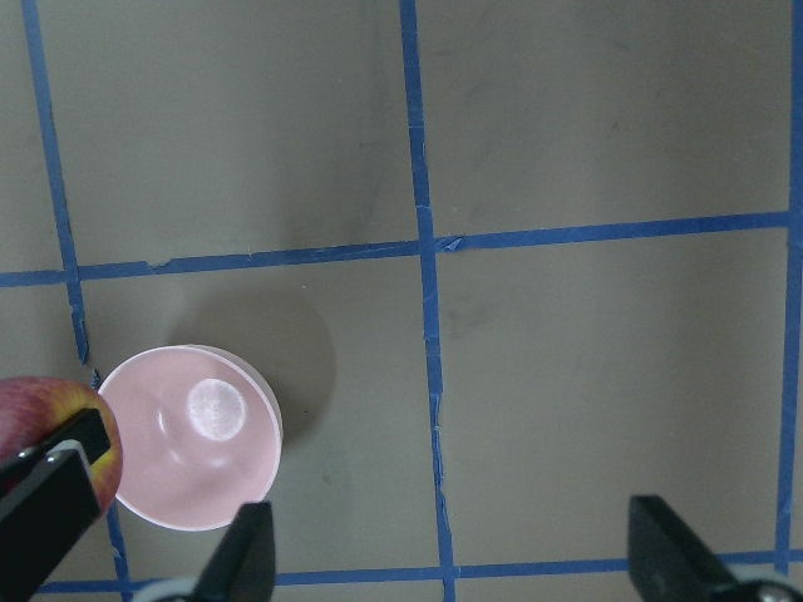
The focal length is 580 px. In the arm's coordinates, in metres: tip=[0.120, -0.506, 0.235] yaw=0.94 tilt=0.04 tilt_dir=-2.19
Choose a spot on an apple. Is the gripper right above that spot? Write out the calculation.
Apple: pixel (38, 404)
Going straight down, the gripper lands at: (439, 352)
Gap right in the image ≈ -0.169 m
Gap up in the image ≈ 0.011 m (measured in the arm's xy plane; from this camera angle, the point appears below the landing spot)
Image right, in the arm's axes = (cos(yaw), sin(yaw)) = (cos(0.94), sin(0.94)) = (0.590, 0.808)
Image up, in the arm's axes = (-sin(yaw), cos(yaw)) = (-0.808, 0.590)
Move = gap right · image right + gap up · image up = -0.169 · (0.590, 0.808) + 0.011 · (-0.808, 0.590) = (-0.109, -0.130) m
Target = tip + move = (0.120, -0.506) + (-0.109, -0.130) = (0.011, -0.636) m
Distance to move = √((-0.109)² + (-0.130)²) = 0.170 m
Lined up (within 0.02 m)? 0.170 ≥ 0.02, so no
